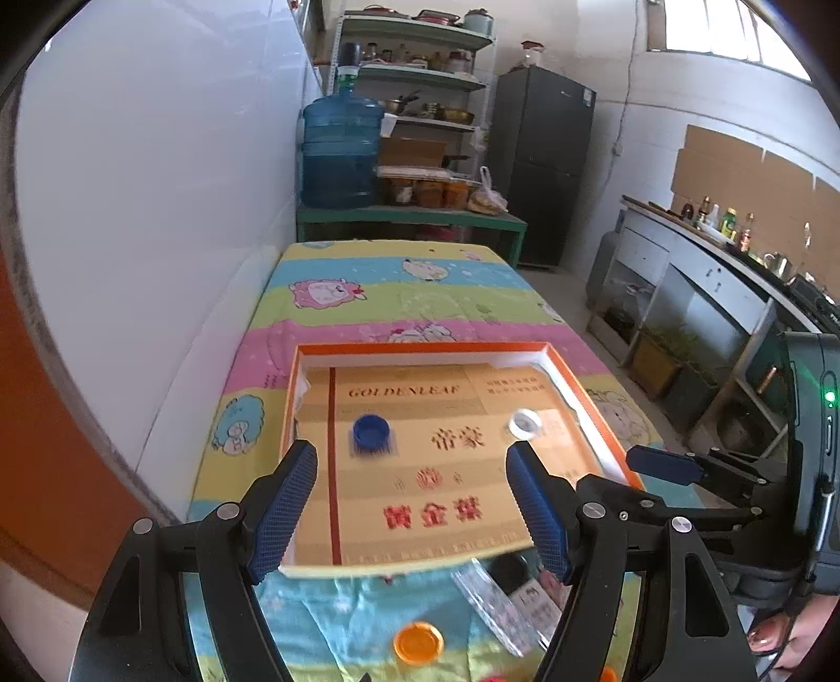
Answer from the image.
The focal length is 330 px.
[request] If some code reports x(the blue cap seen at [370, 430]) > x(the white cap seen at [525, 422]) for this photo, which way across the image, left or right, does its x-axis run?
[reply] left
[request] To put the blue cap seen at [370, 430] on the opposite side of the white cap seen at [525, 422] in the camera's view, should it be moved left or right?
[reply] right
